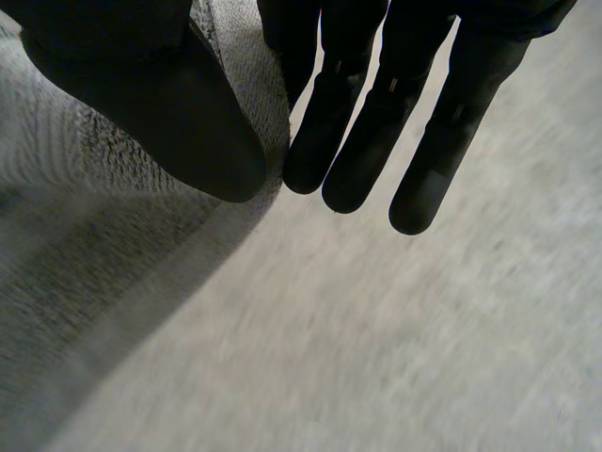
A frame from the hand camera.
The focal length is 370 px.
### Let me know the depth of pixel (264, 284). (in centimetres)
Pixel (264, 284) sits about 55.8 cm away.

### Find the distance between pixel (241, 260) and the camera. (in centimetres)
Maybe 55.6 cm.

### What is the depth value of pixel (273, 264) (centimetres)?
56.7 cm.

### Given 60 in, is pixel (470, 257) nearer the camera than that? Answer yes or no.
Yes

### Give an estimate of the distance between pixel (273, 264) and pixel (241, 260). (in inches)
Around 1.9 in.

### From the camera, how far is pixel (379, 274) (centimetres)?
Maybe 60.4 cm.

